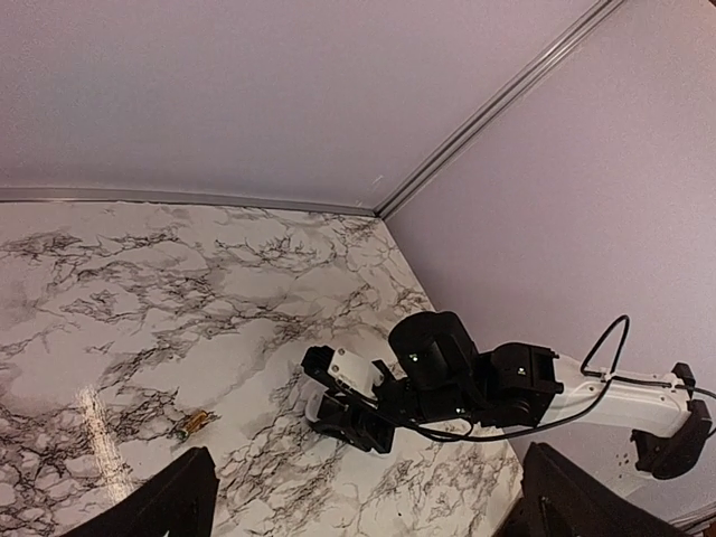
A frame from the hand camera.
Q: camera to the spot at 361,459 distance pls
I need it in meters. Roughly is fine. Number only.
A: 0.48
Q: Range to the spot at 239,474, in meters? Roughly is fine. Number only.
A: 0.36
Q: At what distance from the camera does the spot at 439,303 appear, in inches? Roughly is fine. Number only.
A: 35
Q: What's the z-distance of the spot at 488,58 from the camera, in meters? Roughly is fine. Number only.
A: 0.62
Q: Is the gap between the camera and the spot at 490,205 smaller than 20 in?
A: no
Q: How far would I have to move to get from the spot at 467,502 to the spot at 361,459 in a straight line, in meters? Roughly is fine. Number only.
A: 0.23
